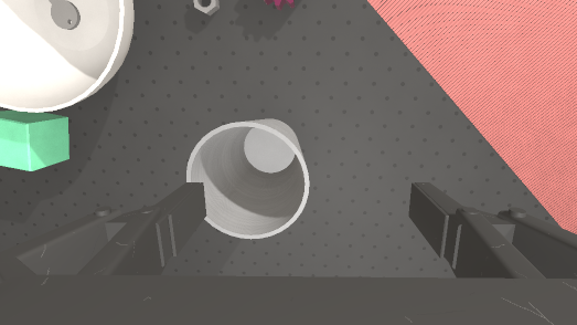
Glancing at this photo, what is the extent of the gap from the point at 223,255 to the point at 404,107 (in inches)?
9.90

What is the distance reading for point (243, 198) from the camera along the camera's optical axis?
0.800 ft

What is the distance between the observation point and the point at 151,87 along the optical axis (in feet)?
0.94

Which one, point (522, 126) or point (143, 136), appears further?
point (522, 126)

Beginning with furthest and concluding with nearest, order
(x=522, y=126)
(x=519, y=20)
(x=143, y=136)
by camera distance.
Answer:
1. (x=522, y=126)
2. (x=519, y=20)
3. (x=143, y=136)

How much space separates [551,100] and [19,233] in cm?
128.5

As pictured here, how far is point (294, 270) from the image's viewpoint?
1.086ft

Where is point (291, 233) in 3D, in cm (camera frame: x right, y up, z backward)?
(0.4, -7.8, -31.8)

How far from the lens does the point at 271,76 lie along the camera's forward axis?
0.27 meters

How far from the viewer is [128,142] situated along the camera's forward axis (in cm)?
30.4

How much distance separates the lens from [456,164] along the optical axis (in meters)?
0.28

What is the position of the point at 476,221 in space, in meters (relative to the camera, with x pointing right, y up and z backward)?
(0.057, -0.018, -0.085)

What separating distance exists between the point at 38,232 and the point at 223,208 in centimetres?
27.3

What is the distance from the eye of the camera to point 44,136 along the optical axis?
0.917 ft

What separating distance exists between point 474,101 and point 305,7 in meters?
0.87

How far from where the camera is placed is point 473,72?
868 mm
